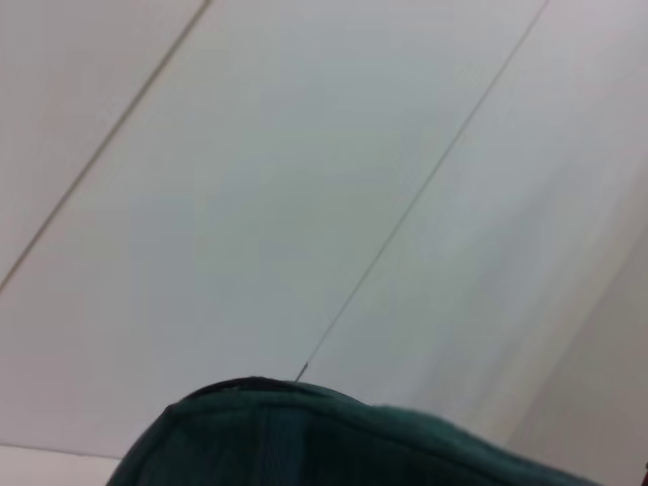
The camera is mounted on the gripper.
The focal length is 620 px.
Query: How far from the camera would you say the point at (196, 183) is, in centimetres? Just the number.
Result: 48
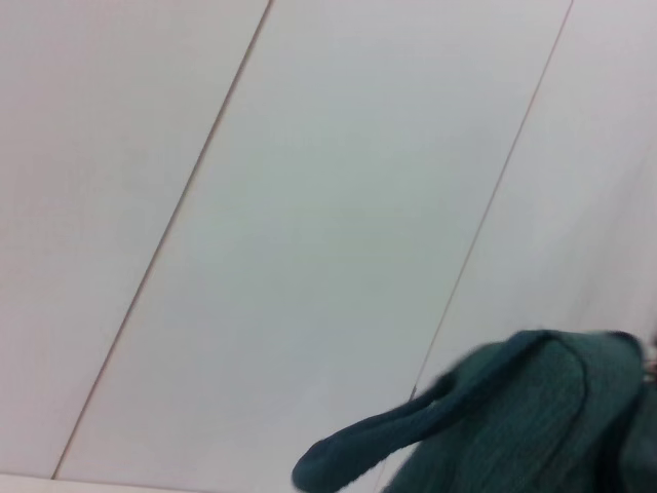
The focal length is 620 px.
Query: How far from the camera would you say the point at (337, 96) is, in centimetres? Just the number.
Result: 55
